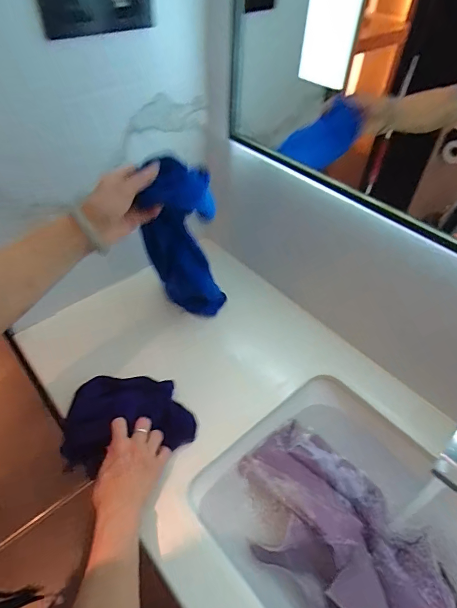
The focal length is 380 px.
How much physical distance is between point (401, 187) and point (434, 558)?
5.564 feet

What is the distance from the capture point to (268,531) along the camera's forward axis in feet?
1.914

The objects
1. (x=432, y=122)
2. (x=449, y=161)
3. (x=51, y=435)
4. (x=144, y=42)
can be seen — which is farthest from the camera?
(x=449, y=161)

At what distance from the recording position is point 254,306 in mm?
1009

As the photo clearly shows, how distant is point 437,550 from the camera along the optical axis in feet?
1.874

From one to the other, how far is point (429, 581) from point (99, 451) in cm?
52.3

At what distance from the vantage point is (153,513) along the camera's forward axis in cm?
51.8

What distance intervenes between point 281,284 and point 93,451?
58.4 cm

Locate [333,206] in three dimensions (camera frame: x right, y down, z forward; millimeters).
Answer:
(225, -208, 824)

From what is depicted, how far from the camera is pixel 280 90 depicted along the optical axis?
33.76 inches

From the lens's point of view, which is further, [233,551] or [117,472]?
[233,551]

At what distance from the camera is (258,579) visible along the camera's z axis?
1.824 ft

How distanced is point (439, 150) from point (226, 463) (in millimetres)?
1702

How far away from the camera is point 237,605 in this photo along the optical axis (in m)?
0.492

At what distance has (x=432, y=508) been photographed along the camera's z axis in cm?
60.5

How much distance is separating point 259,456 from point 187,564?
0.648ft

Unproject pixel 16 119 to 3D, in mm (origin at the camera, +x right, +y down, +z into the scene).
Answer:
(-353, -308, 638)

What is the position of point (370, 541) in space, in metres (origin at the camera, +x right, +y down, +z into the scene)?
(0.216, 0.361, 0.575)

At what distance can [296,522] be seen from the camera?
0.586 meters

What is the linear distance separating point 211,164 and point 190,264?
252mm

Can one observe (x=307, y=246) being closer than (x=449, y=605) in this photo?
No

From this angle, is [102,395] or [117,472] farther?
[102,395]

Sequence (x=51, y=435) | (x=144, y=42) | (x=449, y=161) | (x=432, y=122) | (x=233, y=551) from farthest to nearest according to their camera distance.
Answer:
(x=449, y=161) → (x=51, y=435) → (x=432, y=122) → (x=144, y=42) → (x=233, y=551)
